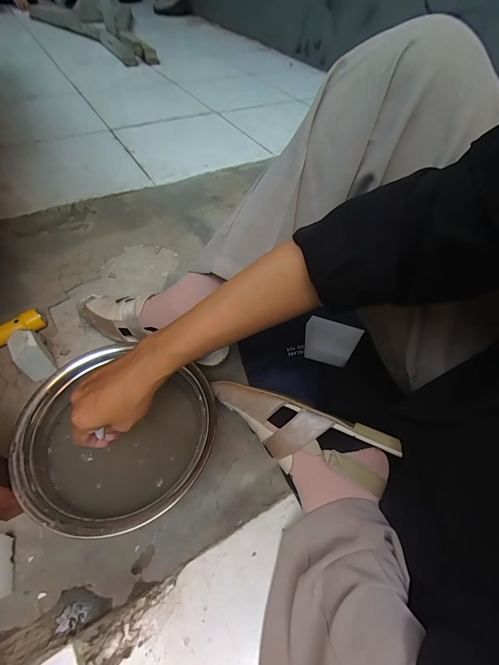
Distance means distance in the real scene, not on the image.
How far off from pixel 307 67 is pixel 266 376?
174.8cm

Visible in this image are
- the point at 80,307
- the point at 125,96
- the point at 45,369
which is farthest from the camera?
the point at 125,96

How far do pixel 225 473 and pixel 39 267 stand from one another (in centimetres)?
55.0

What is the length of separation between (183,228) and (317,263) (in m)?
0.534

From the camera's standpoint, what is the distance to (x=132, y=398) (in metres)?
0.305

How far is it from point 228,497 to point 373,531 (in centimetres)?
17.5

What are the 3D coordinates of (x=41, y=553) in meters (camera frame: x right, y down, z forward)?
(-0.238, 0.252, 0.355)

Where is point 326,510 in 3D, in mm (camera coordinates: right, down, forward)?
(87, 201, 352)

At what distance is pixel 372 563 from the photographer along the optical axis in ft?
1.013

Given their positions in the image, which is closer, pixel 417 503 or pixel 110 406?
pixel 110 406

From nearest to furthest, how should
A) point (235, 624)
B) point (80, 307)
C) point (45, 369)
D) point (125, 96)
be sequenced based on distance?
point (235, 624) → point (45, 369) → point (80, 307) → point (125, 96)

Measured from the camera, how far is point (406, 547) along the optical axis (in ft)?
1.129

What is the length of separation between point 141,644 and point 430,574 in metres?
0.299

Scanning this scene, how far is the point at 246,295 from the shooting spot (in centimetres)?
29.2

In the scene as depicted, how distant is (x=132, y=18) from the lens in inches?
71.09

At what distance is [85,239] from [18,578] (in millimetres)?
588

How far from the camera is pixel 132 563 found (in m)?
0.356

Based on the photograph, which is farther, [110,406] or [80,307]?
[80,307]

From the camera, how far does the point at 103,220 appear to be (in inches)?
28.87

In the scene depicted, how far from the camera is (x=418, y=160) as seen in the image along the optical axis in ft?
0.892

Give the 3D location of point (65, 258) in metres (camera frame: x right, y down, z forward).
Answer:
(-0.381, -0.153, 0.646)

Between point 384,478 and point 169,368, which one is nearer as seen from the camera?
point 169,368

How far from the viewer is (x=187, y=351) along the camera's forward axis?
11.75 inches
